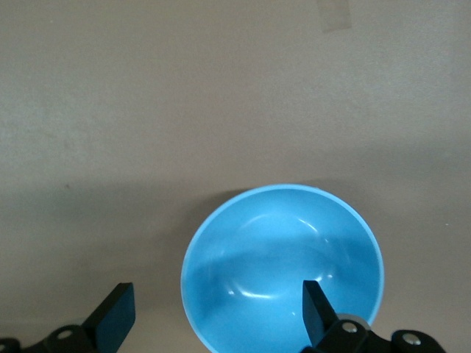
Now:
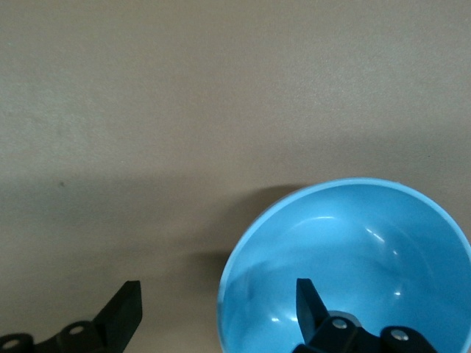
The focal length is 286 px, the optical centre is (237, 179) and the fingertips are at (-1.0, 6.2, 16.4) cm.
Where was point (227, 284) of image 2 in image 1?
[189, 271]
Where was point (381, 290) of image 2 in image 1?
[317, 273]
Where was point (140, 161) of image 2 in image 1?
[130, 168]
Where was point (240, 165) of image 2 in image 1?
[208, 171]
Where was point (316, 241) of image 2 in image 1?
[265, 233]
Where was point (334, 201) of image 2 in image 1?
[276, 201]
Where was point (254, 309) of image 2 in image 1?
[218, 289]
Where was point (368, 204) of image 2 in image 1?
[302, 203]
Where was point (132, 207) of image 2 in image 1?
[123, 205]
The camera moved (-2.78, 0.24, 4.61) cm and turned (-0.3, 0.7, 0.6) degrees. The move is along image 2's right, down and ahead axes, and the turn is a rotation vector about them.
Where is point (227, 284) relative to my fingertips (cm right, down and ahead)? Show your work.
In image 1: (189, 271)
Lens distortion: small
Corrected for the turn = (189, 271) rotated by (0.3, -0.7, -0.6) degrees = (186, 270)
Shift in x = 186 − 227 = -41 px
Pixels from centre = 186 − 237 = -51 px
Depth = (focal length × move right − pixels from centre × move ahead) / shift = (286 × (-2.78) − (-51) × 4.61) / (-41) = (-795.08 − (-235.11)) / (-41) = -559.97 / (-41) = 13.7 cm
Right of the camera = (x − centre x) × depth / focal length = (227 − 237) × 13.7 / 286 = -0.5 cm
Down from the camera = (y − centre y) × depth / focal length = (284 − 179) × 13.7 / 286 = 5.0 cm
Offset = (right, down, depth) − fingertips = (-0.5, 5.0, 13.7) − (-1.0, 6.2, 16.4) = (0.5, -1.2, -2.7) cm
Between the fingers? maybe
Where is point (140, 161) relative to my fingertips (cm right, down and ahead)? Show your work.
In image 1: (130, 168)
Lens distortion: small, but the point shifts too little to triangulate reliably
Estimated depth ≈ 18.2 cm
Right of the camera = (x − centre x) × depth / focal length = (140 − 237) × 18.2 / 286 = -6.2 cm
Down from the camera = (y − centre y) × depth / focal length = (161 − 179) × 18.2 / 286 = -1.1 cm
Offset = (right, down, depth) − fingertips = (-6.2, -1.1, 18.2) − (-1.0, 6.2, 16.4) = (-5.2, -7.3, 1.8) cm
Between the fingers? no
